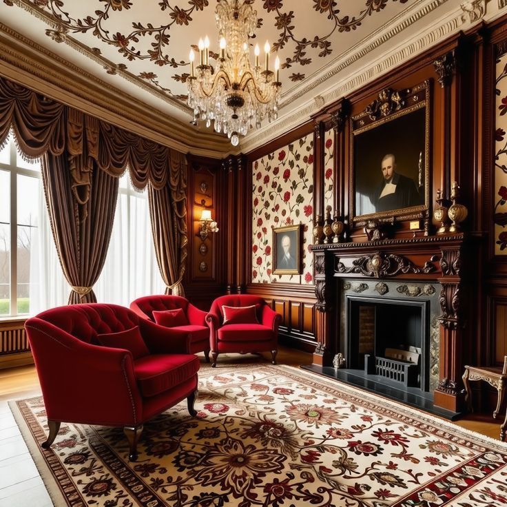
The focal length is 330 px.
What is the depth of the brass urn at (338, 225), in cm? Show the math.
Edge pixels: (337, 211), (337, 243)
Real size ~ 38.6 cm
Size in pixels = 243 - 211 = 32 px
Depth = focal length * real size / size in pixels = 330 * 38.6 / 32 = 398.1 cm
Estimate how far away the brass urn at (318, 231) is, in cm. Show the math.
Edge pixels: (317, 215), (320, 244)
Real size ~ 37.8 cm
Size in pixels = sqrt((320 - 317)**2 + (244 - 215)**2) = 29 px
Depth = focal length * real size / size in pixels = 330 * 37.8 / 29 = 430.1 cm
